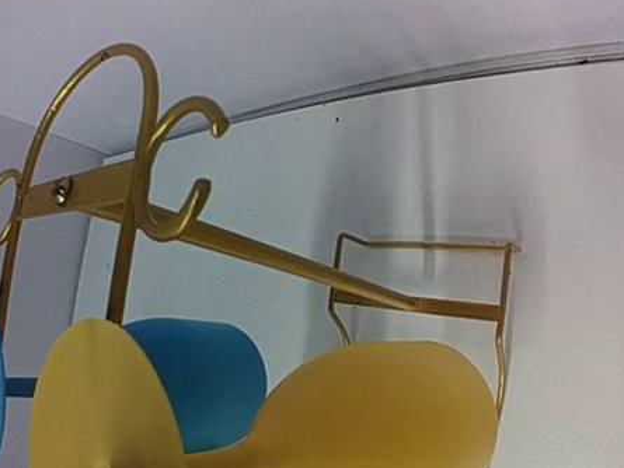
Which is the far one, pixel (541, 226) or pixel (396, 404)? Pixel (541, 226).
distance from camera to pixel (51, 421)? 104 mm.
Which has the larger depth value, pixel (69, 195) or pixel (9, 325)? Pixel (9, 325).
